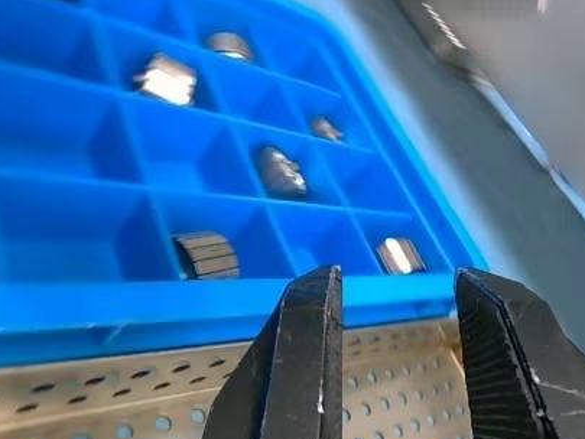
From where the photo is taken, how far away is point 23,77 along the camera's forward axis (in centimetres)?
21.5

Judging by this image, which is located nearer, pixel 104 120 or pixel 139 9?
pixel 104 120

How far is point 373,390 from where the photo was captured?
10.91 inches

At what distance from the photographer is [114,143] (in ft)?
0.776

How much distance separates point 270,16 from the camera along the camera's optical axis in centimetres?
36.5

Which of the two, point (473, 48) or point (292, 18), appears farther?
point (473, 48)

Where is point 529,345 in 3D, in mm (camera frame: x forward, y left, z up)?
(70, -30, -16)

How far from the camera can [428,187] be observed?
1.100 ft

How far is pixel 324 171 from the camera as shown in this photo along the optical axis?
0.312 metres

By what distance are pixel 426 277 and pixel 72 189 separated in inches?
6.15

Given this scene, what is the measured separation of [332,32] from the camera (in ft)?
1.312

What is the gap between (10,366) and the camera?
0.151 metres

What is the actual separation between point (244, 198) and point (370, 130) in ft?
0.465

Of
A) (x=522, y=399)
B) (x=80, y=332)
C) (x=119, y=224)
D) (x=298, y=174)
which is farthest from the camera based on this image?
(x=298, y=174)

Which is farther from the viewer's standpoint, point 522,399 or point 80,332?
point 80,332

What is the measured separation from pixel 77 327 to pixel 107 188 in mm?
71

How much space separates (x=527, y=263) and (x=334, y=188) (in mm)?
237

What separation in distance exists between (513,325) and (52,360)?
128 millimetres

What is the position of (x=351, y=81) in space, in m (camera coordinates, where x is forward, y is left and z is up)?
(0.388, -0.040, 0.092)

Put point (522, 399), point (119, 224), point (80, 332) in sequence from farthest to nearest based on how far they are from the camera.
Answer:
point (119, 224) → point (80, 332) → point (522, 399)

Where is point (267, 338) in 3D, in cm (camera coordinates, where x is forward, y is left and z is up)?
(7.6, 0.3, -1.6)

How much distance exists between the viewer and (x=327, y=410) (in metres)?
0.065
